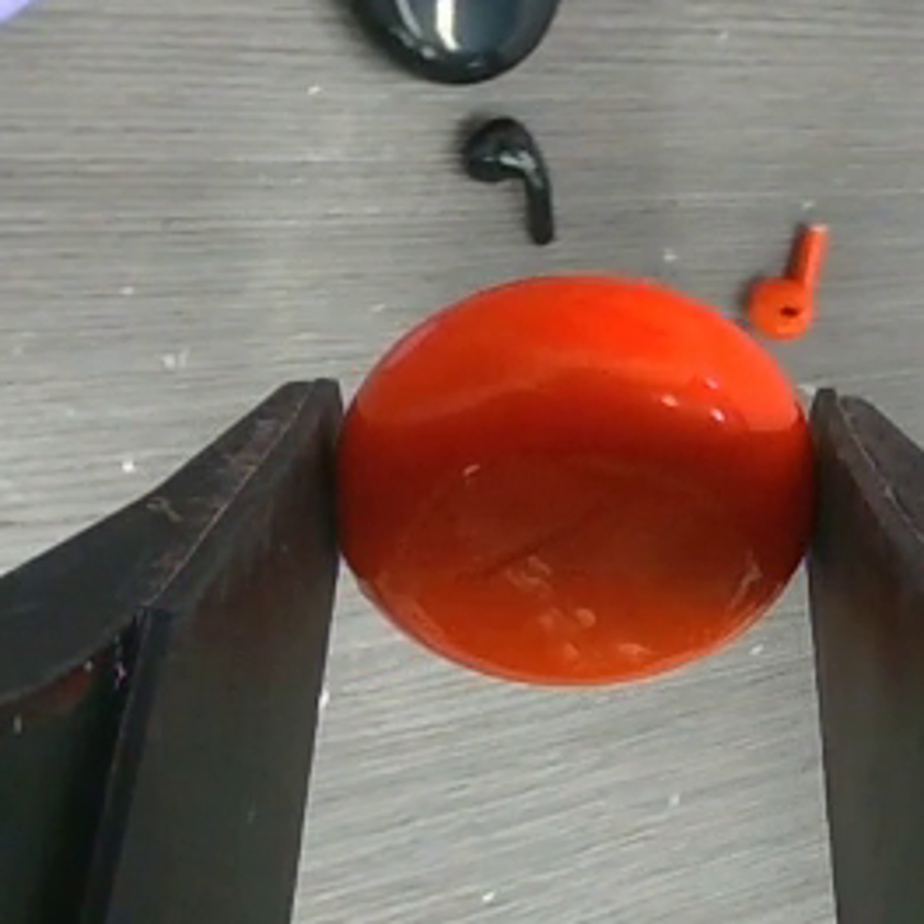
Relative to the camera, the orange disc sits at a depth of 12 cm.
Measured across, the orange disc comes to 4 cm.
